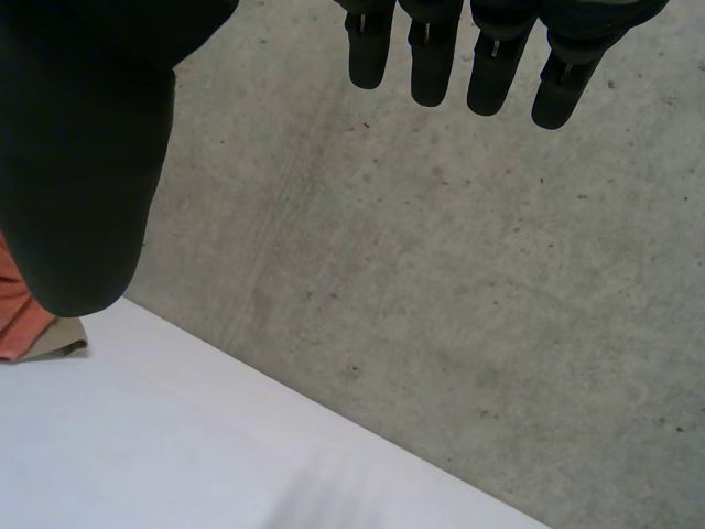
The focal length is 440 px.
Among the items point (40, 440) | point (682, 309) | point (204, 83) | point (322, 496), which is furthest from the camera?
point (204, 83)

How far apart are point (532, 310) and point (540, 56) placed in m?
0.354

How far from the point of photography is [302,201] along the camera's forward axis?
26.95 inches

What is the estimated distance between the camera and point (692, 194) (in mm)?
564

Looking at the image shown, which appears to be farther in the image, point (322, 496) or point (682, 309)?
point (682, 309)

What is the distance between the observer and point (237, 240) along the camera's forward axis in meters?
0.713

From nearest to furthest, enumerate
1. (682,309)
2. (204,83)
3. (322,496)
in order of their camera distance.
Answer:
(322,496), (682,309), (204,83)

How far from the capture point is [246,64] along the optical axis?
0.696m

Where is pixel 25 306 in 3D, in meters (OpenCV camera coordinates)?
(-0.372, 0.053, 0.496)

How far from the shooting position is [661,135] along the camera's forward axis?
0.569 m

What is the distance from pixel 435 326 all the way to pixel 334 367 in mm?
172

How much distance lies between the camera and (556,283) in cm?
60.6

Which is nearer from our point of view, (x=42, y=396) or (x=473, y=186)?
(x=42, y=396)

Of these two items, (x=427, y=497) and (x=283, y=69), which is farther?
(x=283, y=69)

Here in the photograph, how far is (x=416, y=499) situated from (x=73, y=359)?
458 mm

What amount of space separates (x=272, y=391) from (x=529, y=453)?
0.387 metres

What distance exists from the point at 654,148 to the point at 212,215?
0.655 metres

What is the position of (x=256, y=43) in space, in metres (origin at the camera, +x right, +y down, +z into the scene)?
(-0.148, -0.347, 0.690)

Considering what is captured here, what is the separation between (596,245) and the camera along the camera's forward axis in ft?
1.943

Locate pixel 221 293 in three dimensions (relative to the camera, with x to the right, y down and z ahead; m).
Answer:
(-0.211, 0.055, 0.723)

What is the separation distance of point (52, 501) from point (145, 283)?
18.18 inches

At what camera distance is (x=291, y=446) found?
540mm

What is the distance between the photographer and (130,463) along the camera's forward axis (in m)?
0.403
